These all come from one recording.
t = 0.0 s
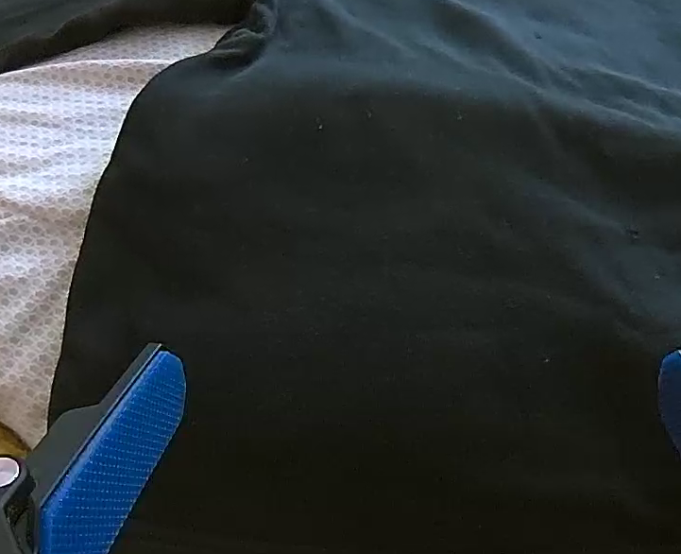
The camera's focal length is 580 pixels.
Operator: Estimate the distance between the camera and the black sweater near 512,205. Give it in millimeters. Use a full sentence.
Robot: Relative to the camera, the black sweater near 512,205 sits at a depth of 198 millimeters.
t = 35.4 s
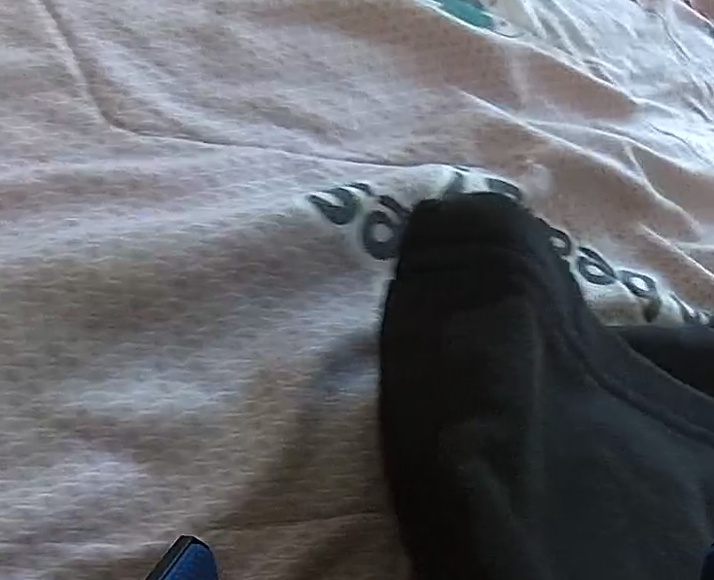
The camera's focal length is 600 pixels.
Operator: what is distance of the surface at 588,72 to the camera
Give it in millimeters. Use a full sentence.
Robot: Seen from the camera, the surface at 588,72 lies at a depth of 249 millimeters.
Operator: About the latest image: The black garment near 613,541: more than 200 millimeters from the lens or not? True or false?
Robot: false
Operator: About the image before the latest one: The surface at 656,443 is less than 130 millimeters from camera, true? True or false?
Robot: false
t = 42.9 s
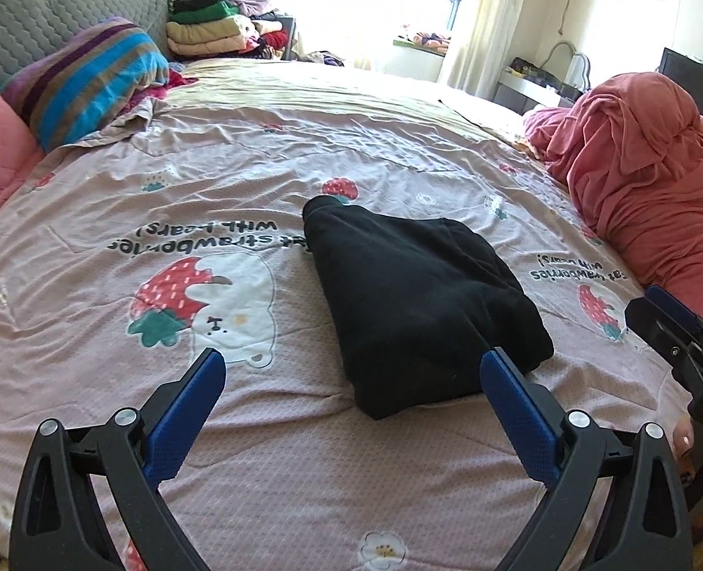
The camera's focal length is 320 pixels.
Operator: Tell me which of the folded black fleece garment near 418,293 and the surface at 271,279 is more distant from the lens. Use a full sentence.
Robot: When the folded black fleece garment near 418,293 and the surface at 271,279 are compared by camera distance, the farther is the surface at 271,279.
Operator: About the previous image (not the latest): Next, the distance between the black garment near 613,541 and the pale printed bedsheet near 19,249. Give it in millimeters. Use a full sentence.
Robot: Between the black garment near 613,541 and the pale printed bedsheet near 19,249, the distance is 156 millimeters.
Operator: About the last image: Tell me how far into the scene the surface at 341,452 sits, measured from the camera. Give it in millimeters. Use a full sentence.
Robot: In camera coordinates, the surface at 341,452 has a depth of 210 millimeters.
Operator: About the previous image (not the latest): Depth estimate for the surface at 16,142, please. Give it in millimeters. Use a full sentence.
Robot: In camera coordinates, the surface at 16,142 has a depth of 135 millimeters.
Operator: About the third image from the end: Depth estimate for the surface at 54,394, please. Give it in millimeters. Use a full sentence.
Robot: The surface at 54,394 has a depth from the camera of 169 millimeters.
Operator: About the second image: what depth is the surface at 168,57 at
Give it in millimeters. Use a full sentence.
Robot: The surface at 168,57 has a depth from the camera of 167 millimeters.
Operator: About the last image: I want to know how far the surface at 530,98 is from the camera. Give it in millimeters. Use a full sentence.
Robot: The range from the camera to the surface at 530,98 is 2130 millimeters.
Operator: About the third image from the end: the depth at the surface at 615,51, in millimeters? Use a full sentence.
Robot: The camera is separated from the surface at 615,51 by 276 millimeters.
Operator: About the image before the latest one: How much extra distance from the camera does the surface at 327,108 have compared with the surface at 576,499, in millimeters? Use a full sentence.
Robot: The range offset of the surface at 327,108 beyond the surface at 576,499 is 54 millimeters.
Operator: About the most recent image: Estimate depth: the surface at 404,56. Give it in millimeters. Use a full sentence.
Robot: The distance from the camera to the surface at 404,56 is 2251 millimeters.
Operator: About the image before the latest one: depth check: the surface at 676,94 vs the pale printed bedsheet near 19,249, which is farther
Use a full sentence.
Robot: Between the pale printed bedsheet near 19,249 and the surface at 676,94, the one that lies farther from the camera is the surface at 676,94.
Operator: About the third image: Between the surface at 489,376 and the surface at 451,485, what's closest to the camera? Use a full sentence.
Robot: Out of the surface at 489,376 and the surface at 451,485, closest to the camera is the surface at 489,376.
